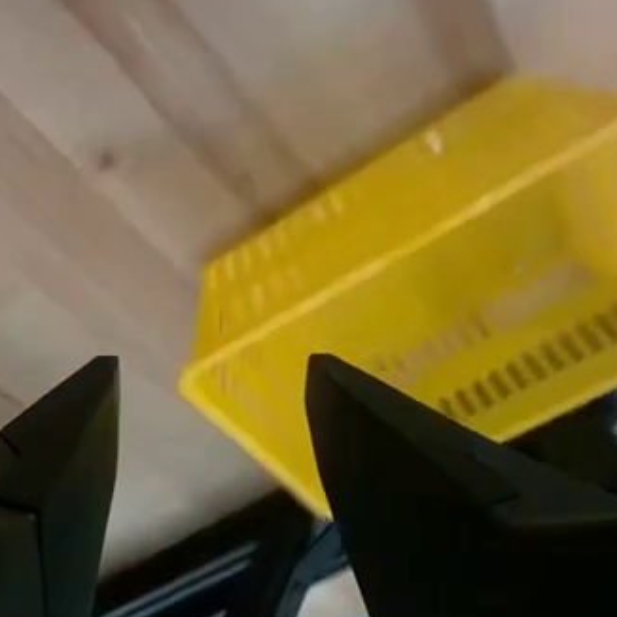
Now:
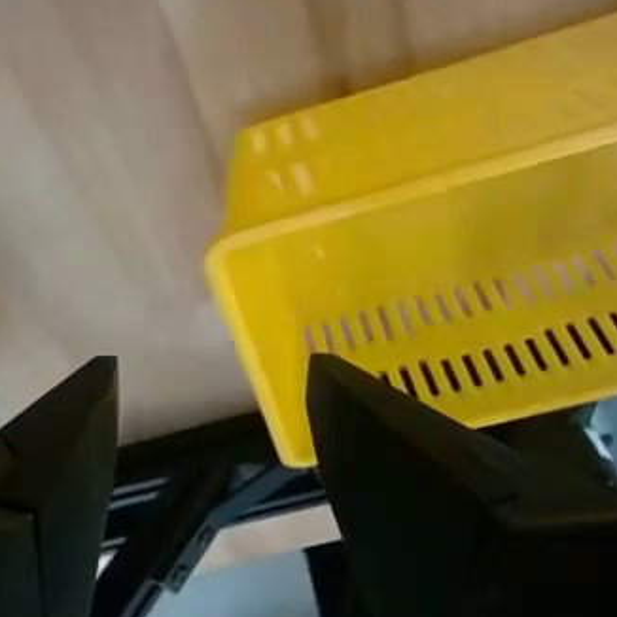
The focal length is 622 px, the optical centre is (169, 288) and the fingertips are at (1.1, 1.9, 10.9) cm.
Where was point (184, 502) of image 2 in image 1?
[273, 564]
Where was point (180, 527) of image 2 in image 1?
[272, 585]
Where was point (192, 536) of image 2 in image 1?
[283, 592]
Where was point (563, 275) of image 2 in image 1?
[530, 298]
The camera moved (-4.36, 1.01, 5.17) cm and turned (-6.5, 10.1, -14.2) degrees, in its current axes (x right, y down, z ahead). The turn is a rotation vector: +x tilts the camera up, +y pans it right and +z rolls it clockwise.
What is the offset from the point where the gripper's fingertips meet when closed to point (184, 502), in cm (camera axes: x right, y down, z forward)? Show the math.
Same point in image 1: (273, 564)
Lens distortion: small
With the camera's turn undone = (273, 564) rotated by (6.5, -10.1, 14.2) degrees = (103, 486)
Shift in x = 103 − 184 = -81 px
Pixels from centre = 103 − 169 = -66 px
Depth = (focal length × move right − pixels from centre × move ahead) ÷ shift = (622 × (-4.36) − (-66) × 5.17) ÷ (-81) = (-2711.92 − (-341.22)) ÷ (-81) = -2370.7 ÷ (-81) = 29.3 cm
Right of the camera = (x − centre x) × depth ÷ focal length = (184 − 169) × 29.3 ÷ 622 = 0.7 cm
Down from the camera = (y − centre y) × depth ÷ focal length = (502 − 288) × 29.3 ÷ 622 = 10.1 cm
From the fingertips = (right, down, depth) − fingertips = (0.7, 10.1, 29.3) − (1.1, 1.9, 10.9) = (-0.4, 8.2, 18.4) cm
Would closing now pinch that exact spot? no
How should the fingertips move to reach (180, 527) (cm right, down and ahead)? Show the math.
Same point in image 1: (272, 585)
Lens distortion: small
With the camera's turn undone = (272, 585) rotated by (6.5, -10.1, 14.2) degrees = (97, 504)
Shift in x = 97 − 180 = -83 px
Pixels from centre = 97 − 169 = -72 px
Depth = (focal length × move right − pixels from centre × move ahead) ÷ shift = (622 × (-4.36) − (-72) × 5.17) ÷ (-83) = (-2711.92 − (-372.24)) ÷ (-83) = -2339.68 ÷ (-83) = 28.2 cm
Right of the camera = (x − centre x) × depth ÷ focal length = (180 − 169) × 28.2 ÷ 622 = 0.5 cm
Down from the camera = (y − centre y) × depth ÷ focal length = (527 − 288) × 28.2 ÷ 622 = 10.8 cm
From the fingertips = (right, down, depth) − fingertips = (0.5, 10.8, 28.2) − (1.1, 1.9, 10.9) = (-0.6, 8.9, 17.3) cm
Would closing now pinch that exact spot? no
